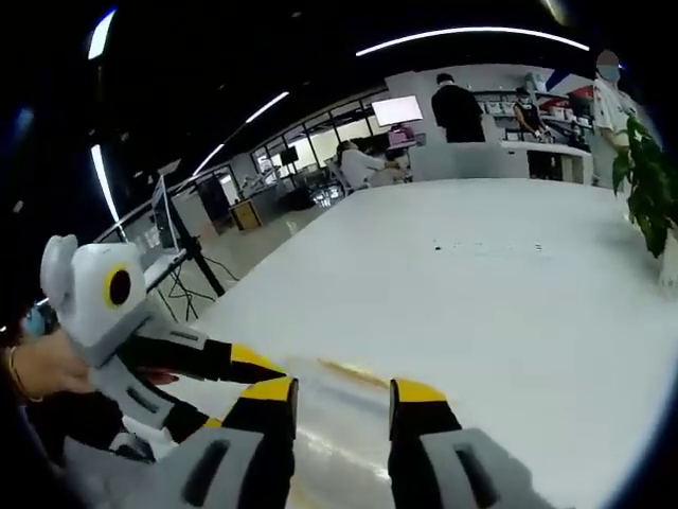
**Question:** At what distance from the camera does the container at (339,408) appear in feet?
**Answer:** That's 0.7 ft.

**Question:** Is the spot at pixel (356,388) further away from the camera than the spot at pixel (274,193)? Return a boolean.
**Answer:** False

